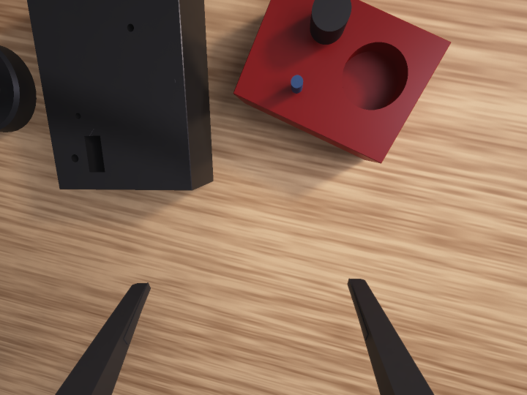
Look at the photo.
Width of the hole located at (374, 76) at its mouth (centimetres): 4.6cm
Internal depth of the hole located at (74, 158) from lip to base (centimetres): 0.5cm
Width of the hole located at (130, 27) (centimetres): 0.5cm
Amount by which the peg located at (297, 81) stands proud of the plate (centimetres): 1.9cm
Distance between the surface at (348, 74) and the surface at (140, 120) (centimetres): 17.2cm
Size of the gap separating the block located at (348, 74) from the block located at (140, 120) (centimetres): 3.5cm
